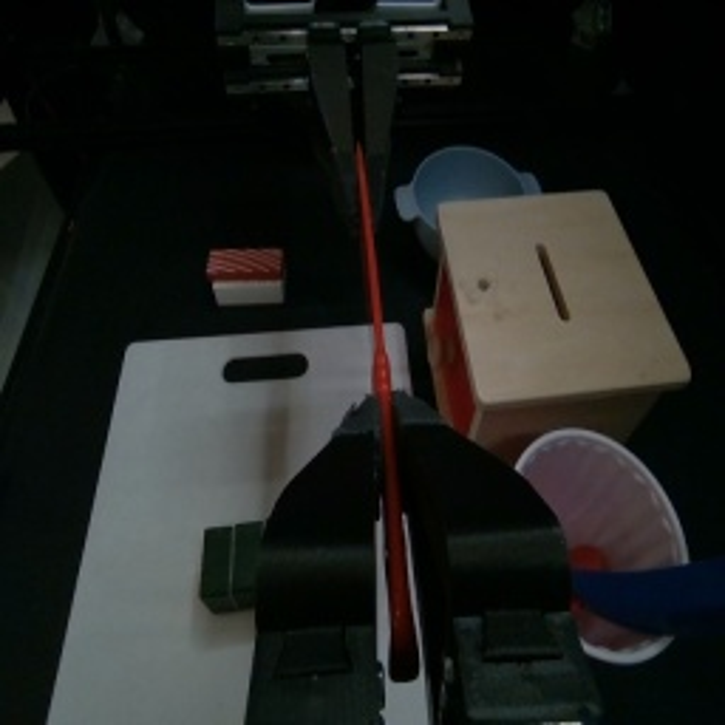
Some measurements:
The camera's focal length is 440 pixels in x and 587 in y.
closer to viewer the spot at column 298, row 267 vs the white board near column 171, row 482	The white board near column 171, row 482.
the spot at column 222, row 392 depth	15.6in.
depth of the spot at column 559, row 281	11.8in.
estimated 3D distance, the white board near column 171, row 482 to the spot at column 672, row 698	15.2in.
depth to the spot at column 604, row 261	12.2in.
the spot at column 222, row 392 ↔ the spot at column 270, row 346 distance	2.1in.
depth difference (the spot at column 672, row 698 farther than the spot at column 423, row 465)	8.1in.
